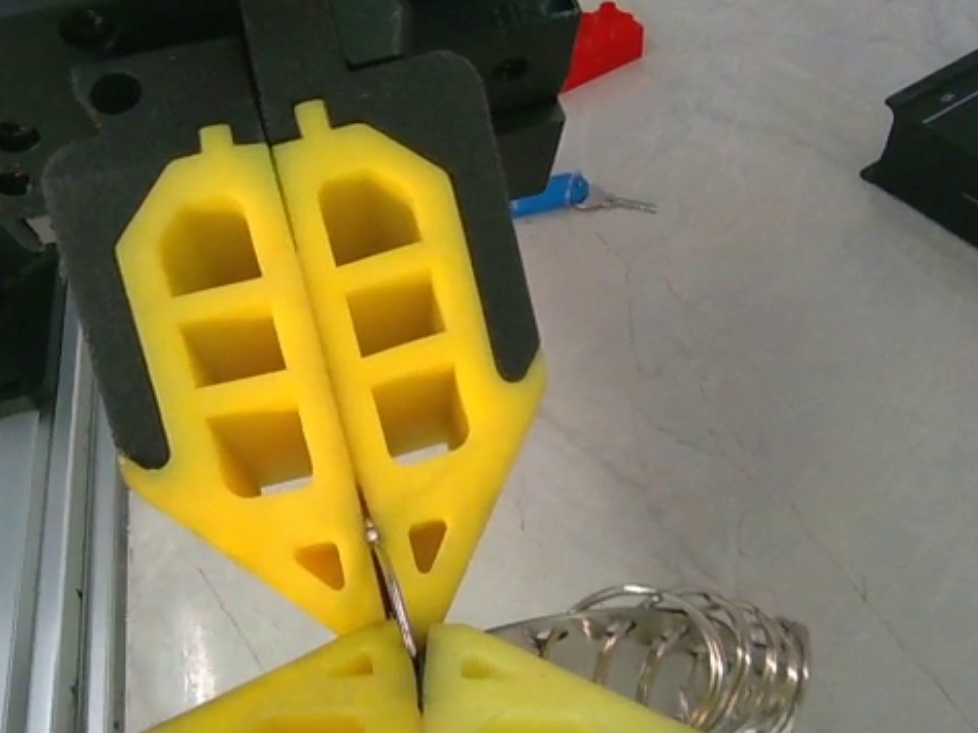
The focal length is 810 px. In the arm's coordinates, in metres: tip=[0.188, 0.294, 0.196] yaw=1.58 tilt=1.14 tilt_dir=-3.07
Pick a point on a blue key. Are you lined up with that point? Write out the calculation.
Blue key: at (573, 196)
Going straight down, the gripper lands: below the picture
Offset right in the picture ≈ 0.056 m
Offset up in the picture ≈ 0.278 m
Picture right, in the arm's axes = (cos(yaw), sin(yaw)) = (cos(1.58), sin(1.58)) = (-0.009, 1.000)
Picture up, in the arm's axes = (-sin(yaw), cos(yaw)) = (-1.000, -0.009)
Move = offset right × picture right + offset up × picture up = 0.056 × (-0.009, 1.000) + 0.278 × (-1.000, -0.009) = (-0.279, 0.053) m
New position = tip + move = (0.188, 0.294) + (-0.279, 0.053) = (-0.091, 0.347) m
Distance to move = √((-0.279)² + 0.053²) = 0.284 m
Lined up (within 0.02 m)? 0.284 ≥ 0.02, so no
